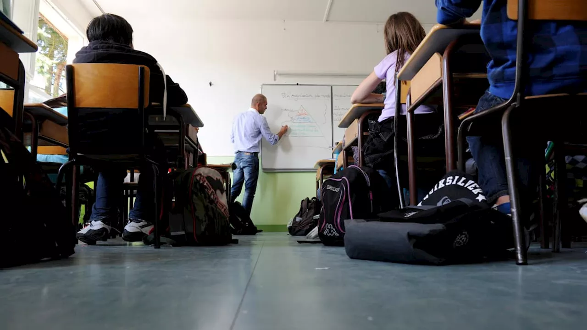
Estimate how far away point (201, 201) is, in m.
1.951
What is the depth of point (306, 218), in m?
3.689
